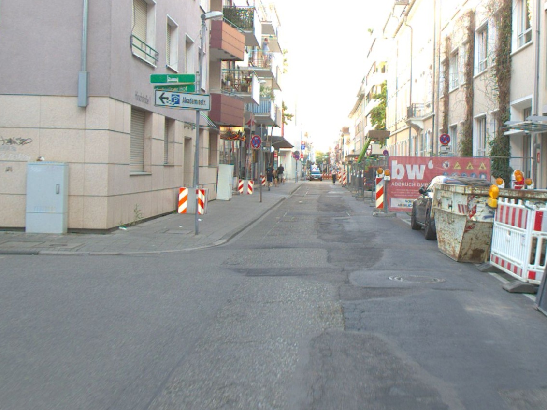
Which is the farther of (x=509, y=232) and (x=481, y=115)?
(x=481, y=115)

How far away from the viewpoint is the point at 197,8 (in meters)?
27.3

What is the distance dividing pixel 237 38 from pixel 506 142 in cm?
1180

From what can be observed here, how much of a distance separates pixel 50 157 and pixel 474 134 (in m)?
23.7

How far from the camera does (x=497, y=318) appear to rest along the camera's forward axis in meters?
7.91

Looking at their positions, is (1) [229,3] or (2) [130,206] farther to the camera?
(1) [229,3]

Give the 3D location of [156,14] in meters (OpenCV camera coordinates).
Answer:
(-3.14, -4.88, 21.06)

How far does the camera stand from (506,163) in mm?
28755

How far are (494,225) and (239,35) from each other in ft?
73.4

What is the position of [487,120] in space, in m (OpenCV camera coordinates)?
(9.20, -3.47, 32.85)

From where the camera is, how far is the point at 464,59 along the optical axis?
39.3 metres

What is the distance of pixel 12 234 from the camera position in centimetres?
1667

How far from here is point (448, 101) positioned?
4322 centimetres

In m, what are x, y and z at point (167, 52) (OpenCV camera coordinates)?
(-3.01, -4.14, 22.45)

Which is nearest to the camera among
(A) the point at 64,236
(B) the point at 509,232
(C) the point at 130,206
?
(B) the point at 509,232

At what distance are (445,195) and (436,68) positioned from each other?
35.0 metres

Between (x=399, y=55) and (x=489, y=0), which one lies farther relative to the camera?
(x=399, y=55)

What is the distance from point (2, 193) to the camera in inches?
669

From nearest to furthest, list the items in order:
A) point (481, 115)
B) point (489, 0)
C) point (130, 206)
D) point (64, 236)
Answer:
point (64, 236), point (130, 206), point (489, 0), point (481, 115)

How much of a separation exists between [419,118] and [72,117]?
38483mm

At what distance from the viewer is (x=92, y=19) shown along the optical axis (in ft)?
55.0

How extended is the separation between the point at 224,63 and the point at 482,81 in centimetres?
1208

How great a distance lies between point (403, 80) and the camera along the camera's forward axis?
223 ft
